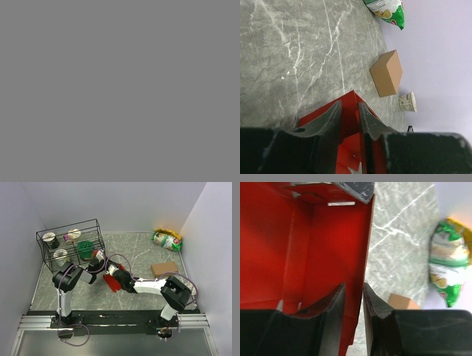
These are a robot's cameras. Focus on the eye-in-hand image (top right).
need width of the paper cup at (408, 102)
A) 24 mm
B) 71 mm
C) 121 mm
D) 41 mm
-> B)
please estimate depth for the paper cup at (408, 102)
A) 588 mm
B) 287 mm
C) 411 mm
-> A)
